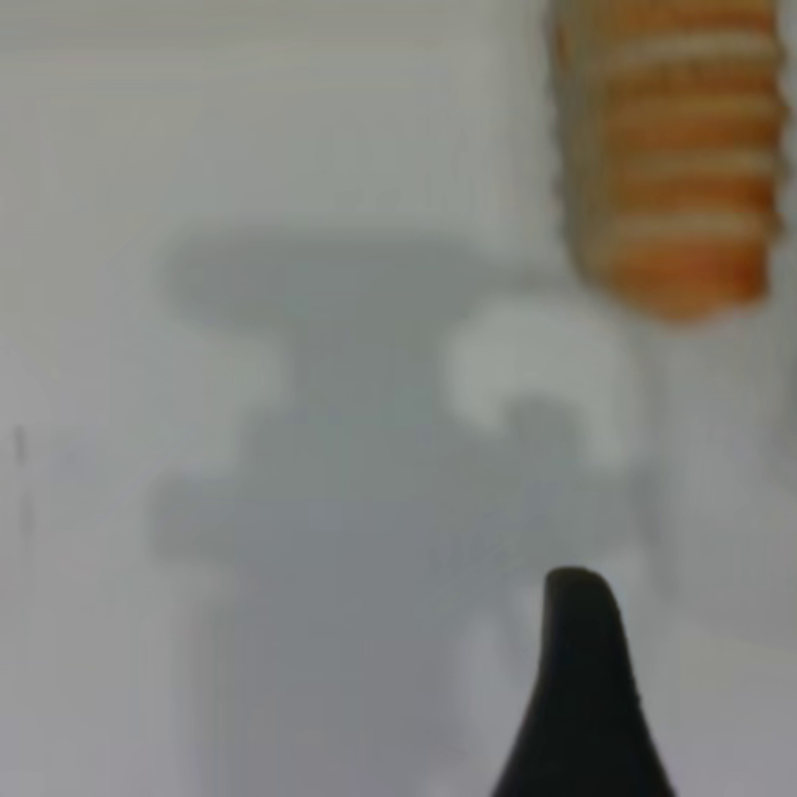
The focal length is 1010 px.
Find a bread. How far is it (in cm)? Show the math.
Pixel: (671, 107)
Endpoints: (563, 160), (781, 160)
Size in pixels = 781 - 563 = 218 px
True size ≈ 6.2 cm
Depth = focal length × true size / size in pixels = 1010 × 6.2 / 218 = 28.7 cm
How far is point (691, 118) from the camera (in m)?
0.28
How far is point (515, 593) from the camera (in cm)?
32.7
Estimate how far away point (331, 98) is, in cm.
31.6
